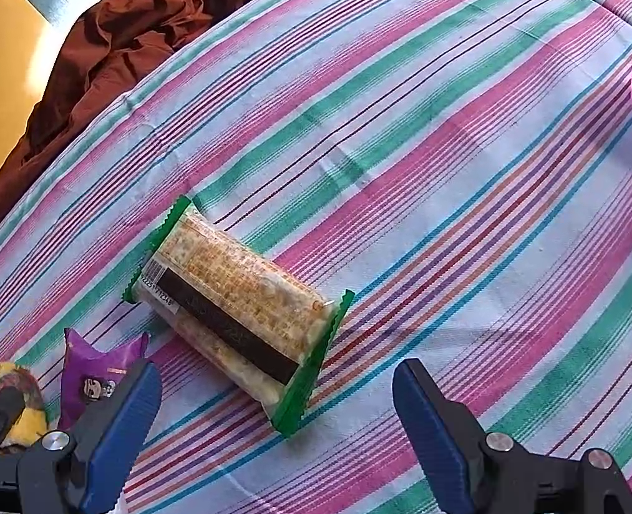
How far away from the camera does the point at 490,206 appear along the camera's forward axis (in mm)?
159

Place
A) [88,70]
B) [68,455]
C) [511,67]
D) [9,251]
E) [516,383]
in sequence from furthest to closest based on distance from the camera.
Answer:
[88,70] > [9,251] > [511,67] > [516,383] > [68,455]

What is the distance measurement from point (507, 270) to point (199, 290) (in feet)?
0.431

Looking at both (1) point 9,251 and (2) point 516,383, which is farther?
(1) point 9,251

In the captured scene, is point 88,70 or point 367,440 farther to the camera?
point 88,70

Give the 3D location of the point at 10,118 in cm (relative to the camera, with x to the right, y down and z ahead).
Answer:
(-62.6, -29.4, 57.3)

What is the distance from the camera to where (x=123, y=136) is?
0.816 ft

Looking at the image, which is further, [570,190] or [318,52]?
[318,52]

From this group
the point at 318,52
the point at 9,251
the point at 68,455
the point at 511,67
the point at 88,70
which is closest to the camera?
the point at 68,455

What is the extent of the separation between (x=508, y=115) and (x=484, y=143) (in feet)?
0.084

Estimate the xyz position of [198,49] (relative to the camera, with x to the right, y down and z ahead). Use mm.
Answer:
(-91, -168, 266)

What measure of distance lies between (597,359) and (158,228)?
0.228 m

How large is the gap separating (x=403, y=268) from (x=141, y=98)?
9.44 inches

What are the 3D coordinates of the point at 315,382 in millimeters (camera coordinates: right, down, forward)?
(0, 49, 144)

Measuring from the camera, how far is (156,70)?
0.916ft

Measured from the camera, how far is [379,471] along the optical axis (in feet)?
0.428

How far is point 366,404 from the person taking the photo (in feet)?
0.468

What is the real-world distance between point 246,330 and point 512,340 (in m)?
0.106

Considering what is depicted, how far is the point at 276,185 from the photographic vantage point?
19.4 cm

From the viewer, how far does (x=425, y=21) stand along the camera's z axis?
0.698 ft

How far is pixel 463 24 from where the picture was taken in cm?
20.4

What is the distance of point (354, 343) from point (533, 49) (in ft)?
0.666

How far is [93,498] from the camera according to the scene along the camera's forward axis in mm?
57
